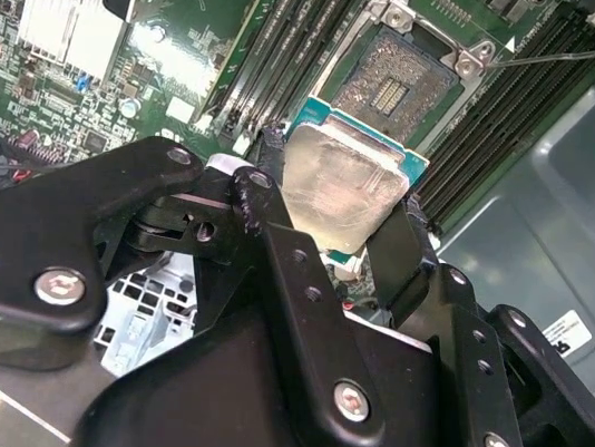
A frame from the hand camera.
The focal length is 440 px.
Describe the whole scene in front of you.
My black gripper is at a processor with a scuffed metal lid, close to an open socket on a green circuit board. Rows of dark slots run along both sides of the socket. A grey metal surface with a white label is on the right.
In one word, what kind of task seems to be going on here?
Assembly
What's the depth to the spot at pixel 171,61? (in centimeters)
23.3 centimetres
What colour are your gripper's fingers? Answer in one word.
Black
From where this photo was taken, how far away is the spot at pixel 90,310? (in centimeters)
6.1 centimetres
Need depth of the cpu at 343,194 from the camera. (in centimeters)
14.6 centimetres
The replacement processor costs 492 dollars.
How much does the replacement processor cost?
The replacement processor costs 492 dollars.
